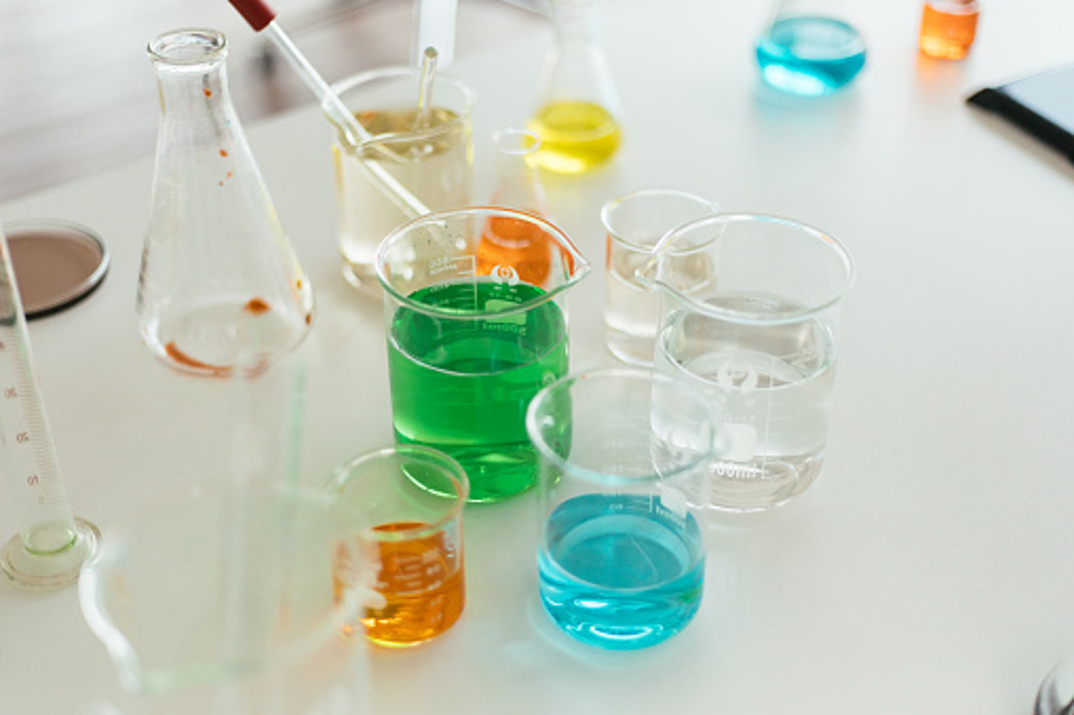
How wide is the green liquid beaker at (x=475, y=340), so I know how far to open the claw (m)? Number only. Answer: 0.067
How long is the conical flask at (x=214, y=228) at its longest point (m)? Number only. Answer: 0.139
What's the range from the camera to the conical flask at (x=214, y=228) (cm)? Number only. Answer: 81.3
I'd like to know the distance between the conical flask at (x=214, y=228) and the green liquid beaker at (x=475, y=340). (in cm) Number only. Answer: 12.5
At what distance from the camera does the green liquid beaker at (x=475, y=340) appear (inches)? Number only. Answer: 30.2
